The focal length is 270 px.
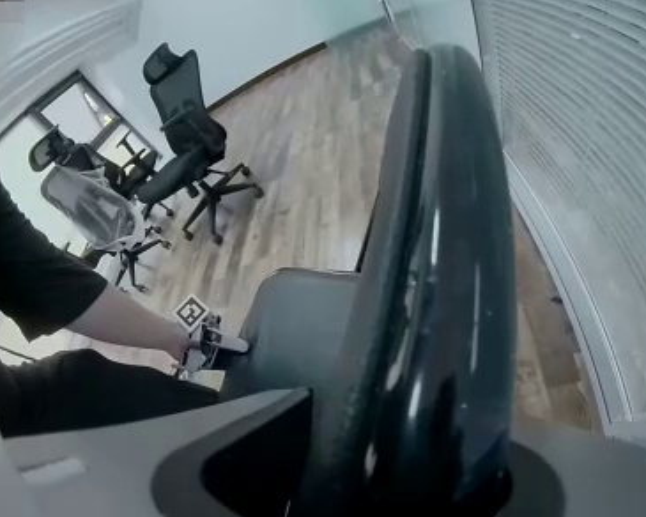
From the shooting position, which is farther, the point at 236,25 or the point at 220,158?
the point at 236,25

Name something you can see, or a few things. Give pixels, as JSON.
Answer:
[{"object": "backrest", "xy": [432, 291]}]

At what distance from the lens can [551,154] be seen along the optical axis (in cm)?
55.5

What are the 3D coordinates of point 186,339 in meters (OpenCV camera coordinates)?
(-0.295, 0.171, 0.537)

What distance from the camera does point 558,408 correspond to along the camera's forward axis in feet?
1.574

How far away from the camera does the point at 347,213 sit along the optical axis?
1.256 m

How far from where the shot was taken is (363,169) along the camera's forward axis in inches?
54.76

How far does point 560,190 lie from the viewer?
566 millimetres

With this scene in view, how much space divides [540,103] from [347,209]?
905 mm

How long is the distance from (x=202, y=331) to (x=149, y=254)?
7.428ft

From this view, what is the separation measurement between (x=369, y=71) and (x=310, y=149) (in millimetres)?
1205

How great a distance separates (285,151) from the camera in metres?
1.987

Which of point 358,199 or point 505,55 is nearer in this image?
point 505,55

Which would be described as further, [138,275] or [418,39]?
[138,275]

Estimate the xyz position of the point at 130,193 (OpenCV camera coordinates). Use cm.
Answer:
(-190.6, -62.5, 233.7)

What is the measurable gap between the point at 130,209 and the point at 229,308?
4.583 ft

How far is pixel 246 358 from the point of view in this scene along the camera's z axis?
55.9cm

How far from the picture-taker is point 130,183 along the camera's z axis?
2284 millimetres
